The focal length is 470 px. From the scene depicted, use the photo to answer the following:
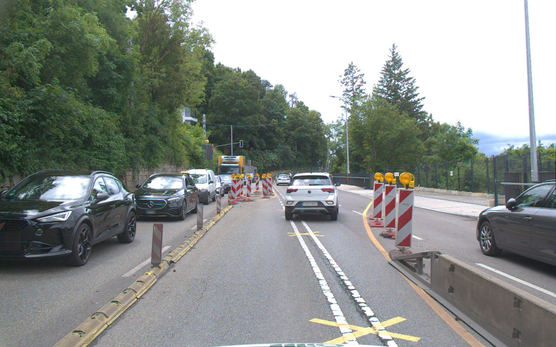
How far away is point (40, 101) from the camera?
13.1 metres

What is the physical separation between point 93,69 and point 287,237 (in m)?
10.4

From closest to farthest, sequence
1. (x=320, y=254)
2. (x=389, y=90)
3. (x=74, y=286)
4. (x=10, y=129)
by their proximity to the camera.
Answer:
1. (x=74, y=286)
2. (x=320, y=254)
3. (x=10, y=129)
4. (x=389, y=90)

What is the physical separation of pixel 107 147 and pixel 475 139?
30.8 m

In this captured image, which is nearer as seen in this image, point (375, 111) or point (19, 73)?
point (19, 73)

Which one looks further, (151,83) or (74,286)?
(151,83)

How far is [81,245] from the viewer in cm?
762

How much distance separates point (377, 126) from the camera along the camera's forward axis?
44.0 metres

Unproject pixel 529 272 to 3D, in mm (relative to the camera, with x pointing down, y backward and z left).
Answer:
(1531, -7340, -3873)

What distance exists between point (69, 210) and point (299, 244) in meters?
4.94

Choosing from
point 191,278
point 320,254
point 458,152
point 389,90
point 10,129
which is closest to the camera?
point 191,278

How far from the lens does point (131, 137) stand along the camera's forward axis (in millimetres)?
25752

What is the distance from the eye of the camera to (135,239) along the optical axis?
1047cm

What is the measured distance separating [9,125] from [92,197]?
4.95m

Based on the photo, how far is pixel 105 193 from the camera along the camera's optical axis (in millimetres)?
8713

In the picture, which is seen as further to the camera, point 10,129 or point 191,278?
point 10,129

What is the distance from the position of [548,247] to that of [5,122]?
499 inches

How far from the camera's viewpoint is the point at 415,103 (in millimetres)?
64154

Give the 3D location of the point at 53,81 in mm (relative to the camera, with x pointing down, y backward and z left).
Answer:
(-2906, -15887, 7785)

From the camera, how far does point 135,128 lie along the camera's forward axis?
82.2 feet

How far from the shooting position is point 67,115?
14.2 metres

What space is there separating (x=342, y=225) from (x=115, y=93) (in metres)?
12.4

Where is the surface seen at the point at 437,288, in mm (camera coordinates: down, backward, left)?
(1469, -6107, -2024)
